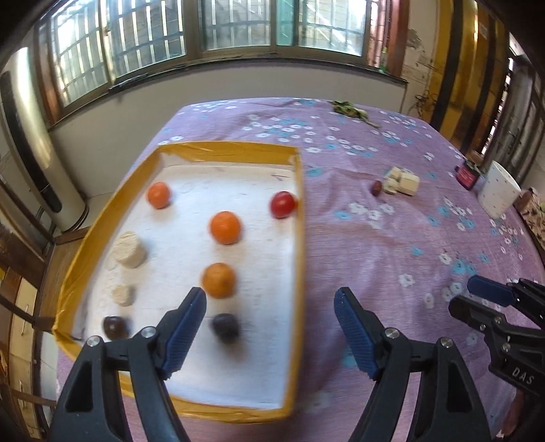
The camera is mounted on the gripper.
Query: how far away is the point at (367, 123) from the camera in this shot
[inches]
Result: 18.3
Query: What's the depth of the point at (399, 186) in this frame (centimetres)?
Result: 27.2
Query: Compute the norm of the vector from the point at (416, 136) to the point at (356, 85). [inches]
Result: 33.7
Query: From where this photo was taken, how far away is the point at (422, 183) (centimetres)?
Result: 30.1
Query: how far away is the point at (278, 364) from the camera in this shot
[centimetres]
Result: 14.7
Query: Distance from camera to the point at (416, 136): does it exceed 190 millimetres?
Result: yep
